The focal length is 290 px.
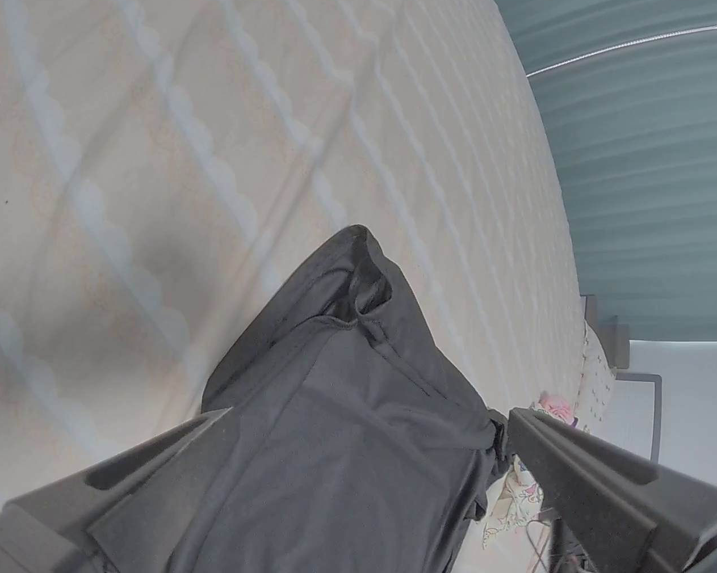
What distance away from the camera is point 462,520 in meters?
0.371

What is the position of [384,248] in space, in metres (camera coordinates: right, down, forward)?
(0.024, -0.035, 0.270)

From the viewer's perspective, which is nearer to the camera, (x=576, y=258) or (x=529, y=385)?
(x=529, y=385)

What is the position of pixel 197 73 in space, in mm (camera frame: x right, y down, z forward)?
(-110, -142, 156)

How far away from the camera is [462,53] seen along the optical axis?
1.438ft

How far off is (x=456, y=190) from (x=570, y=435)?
1.175 ft

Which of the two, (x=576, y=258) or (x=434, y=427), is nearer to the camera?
(x=434, y=427)

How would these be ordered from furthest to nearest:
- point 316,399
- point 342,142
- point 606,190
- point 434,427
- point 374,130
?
point 606,190 > point 434,427 > point 374,130 > point 342,142 > point 316,399

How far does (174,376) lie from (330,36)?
0.316m

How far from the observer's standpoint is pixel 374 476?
255 millimetres

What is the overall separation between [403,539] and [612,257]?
177.0cm

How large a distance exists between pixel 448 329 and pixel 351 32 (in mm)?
354

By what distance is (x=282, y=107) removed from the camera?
0.201 meters

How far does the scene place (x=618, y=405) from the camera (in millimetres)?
1195

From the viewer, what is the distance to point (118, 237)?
13.3cm

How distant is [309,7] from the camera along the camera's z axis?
21.2 cm

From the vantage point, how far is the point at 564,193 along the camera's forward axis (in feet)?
4.235

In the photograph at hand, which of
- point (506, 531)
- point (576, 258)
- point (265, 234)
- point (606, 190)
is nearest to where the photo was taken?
point (265, 234)

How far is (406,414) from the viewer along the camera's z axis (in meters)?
0.283

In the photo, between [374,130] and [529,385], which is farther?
[529,385]

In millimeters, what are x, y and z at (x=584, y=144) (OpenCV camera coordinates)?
(1070, -665, 1080)

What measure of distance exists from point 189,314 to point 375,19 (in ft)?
1.217

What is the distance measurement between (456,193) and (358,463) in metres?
0.337
